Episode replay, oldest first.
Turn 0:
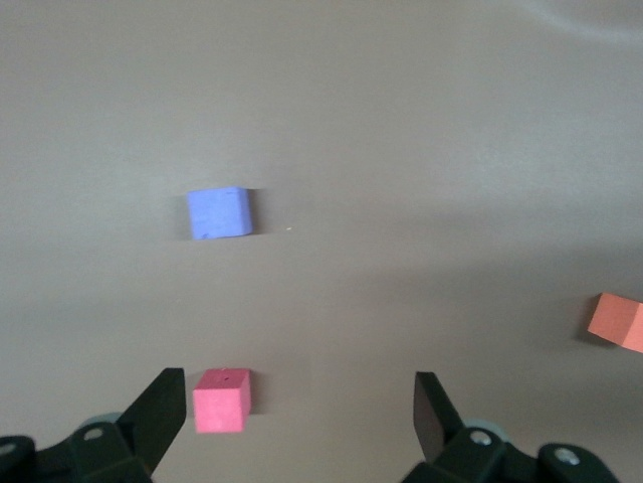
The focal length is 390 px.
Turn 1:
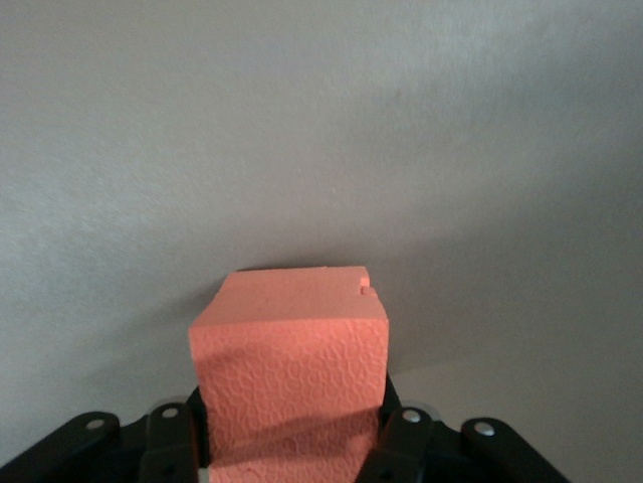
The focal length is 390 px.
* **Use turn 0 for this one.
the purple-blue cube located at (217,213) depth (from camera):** 46.7 cm
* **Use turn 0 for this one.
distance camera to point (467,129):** 51.6 cm
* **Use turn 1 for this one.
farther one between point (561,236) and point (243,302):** point (561,236)
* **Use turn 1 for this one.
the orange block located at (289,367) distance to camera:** 12.0 cm
